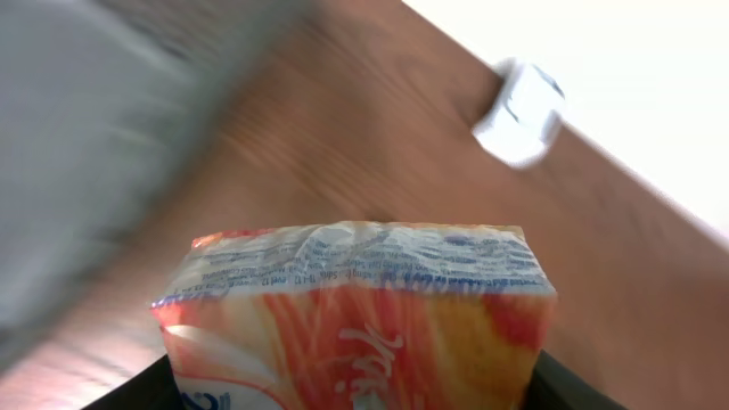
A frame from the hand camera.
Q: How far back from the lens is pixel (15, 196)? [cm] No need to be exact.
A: It's 36 centimetres away.
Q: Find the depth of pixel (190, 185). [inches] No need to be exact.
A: Depth: 16 inches.
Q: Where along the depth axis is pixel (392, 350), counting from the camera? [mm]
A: The camera is 63 millimetres from pixel (392, 350).
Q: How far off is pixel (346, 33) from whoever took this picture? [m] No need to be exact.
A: Roughly 0.53 metres from the viewpoint.
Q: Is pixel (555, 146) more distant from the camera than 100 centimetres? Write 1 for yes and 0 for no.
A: 0
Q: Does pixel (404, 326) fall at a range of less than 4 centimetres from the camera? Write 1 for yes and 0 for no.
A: 0
